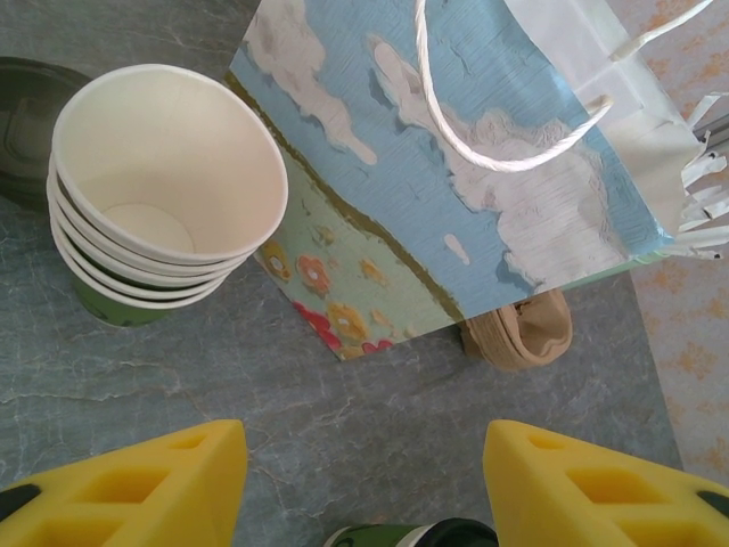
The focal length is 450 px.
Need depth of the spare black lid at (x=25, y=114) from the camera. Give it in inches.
In this image, the depth of the spare black lid at (x=25, y=114) is roughly 10.6 inches.
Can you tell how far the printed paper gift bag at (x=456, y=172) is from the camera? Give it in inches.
The distance from the camera to the printed paper gift bag at (x=456, y=172) is 8.6 inches.
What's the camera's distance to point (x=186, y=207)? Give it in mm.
Along the camera's viewing axis, point (x=186, y=207) is 265 millimetres out.
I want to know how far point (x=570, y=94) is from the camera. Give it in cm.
The distance from the camera to point (x=570, y=94) is 17.2 centimetres.
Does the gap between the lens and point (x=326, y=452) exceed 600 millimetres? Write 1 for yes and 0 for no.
0
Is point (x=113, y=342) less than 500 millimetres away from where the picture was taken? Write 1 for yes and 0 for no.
1
